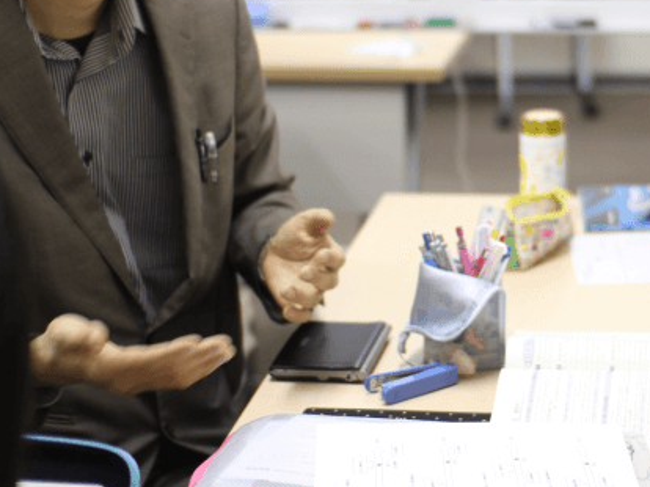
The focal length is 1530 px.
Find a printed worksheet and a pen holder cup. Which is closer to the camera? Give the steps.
Printed worksheet: at (473, 468), depth ≈ 116.6 cm
Pen holder cup: at (457, 321), depth ≈ 139.9 cm
Comparison: 116.6 < 139.9
Answer: printed worksheet
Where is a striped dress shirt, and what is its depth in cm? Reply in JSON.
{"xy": [121, 135], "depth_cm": 158.0}
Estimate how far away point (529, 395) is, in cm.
135.5
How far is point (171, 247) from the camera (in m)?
1.620
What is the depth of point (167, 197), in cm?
161.6
